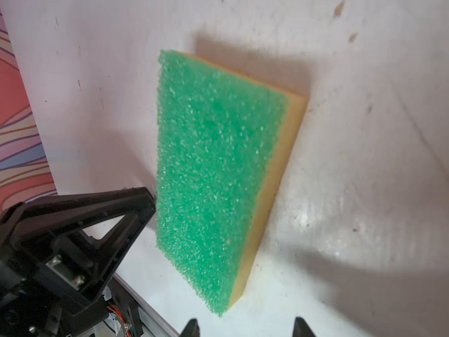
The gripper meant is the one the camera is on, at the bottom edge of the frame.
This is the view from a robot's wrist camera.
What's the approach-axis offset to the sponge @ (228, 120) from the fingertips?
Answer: 3.3 centimetres
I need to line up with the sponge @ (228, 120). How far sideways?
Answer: 0.4 centimetres to the left
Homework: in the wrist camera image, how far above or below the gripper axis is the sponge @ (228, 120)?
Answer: 7.3 centimetres up
